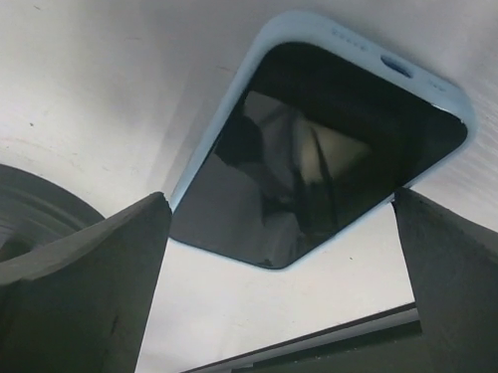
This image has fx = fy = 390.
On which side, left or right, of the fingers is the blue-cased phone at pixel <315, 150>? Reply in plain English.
In this image, the blue-cased phone at pixel <315, 150> sits on the gripper's right.

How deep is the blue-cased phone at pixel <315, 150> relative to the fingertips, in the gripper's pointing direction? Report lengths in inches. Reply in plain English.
Along where the gripper points, the separation between its tips and the blue-cased phone at pixel <315, 150> is 0.3in.

